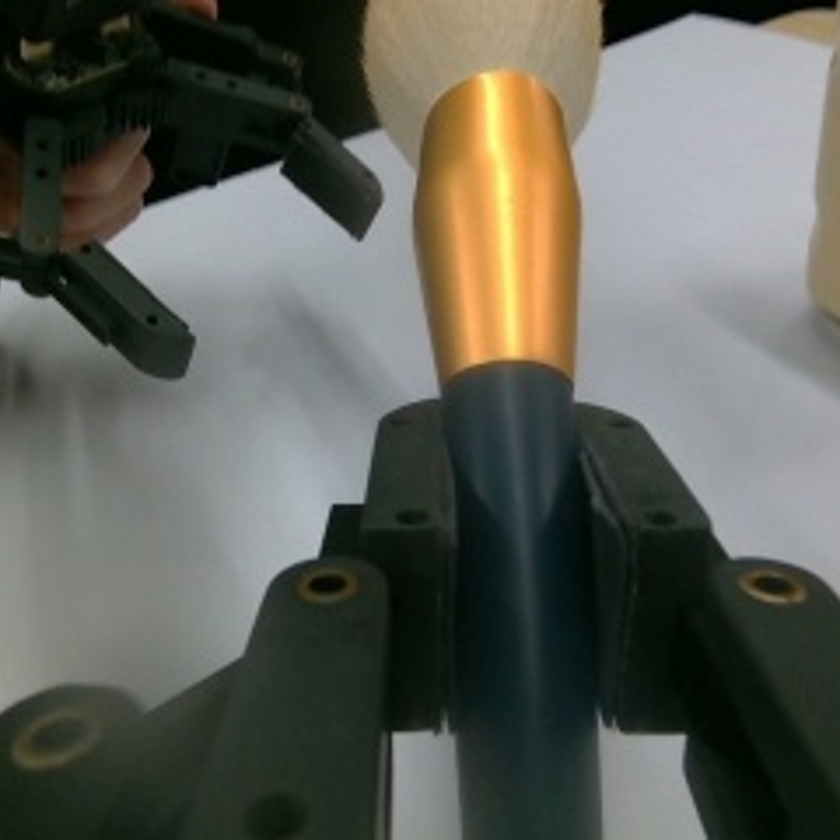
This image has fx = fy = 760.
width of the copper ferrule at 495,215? 19mm
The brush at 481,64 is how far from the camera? 95mm
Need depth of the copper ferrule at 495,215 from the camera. 87mm
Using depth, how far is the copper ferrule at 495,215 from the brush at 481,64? 23mm
